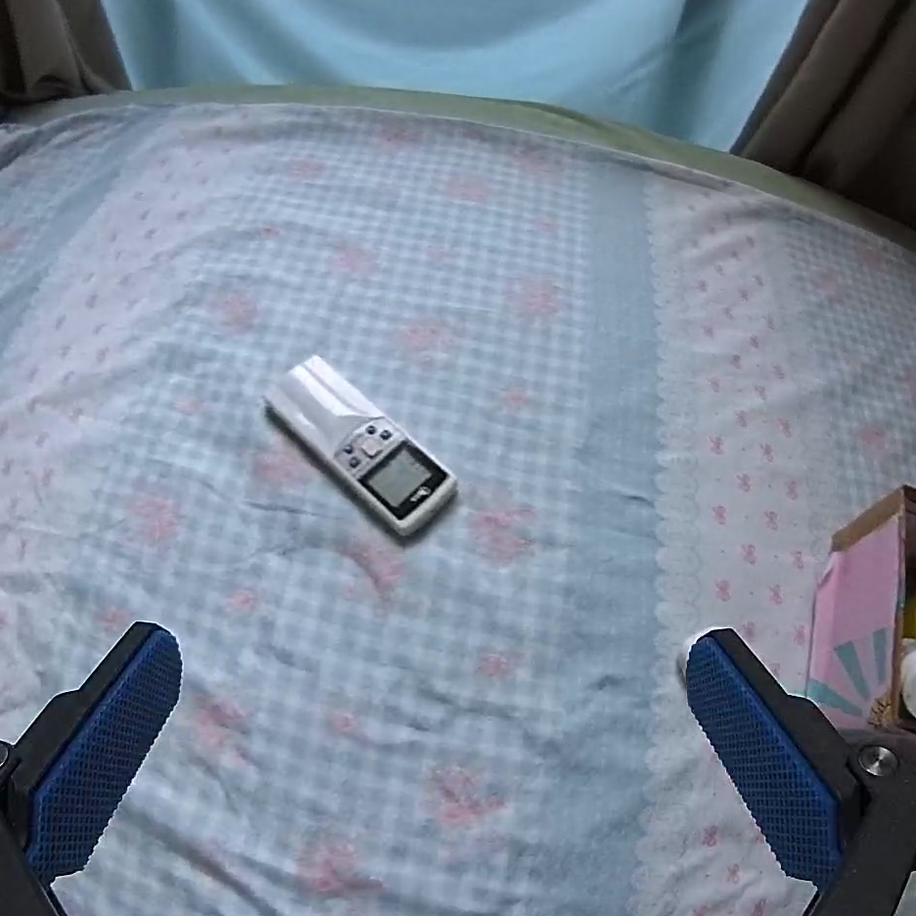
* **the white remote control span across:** 5.7 cm.
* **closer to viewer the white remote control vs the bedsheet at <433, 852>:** The bedsheet.
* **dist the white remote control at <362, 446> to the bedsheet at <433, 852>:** 28.0 cm.
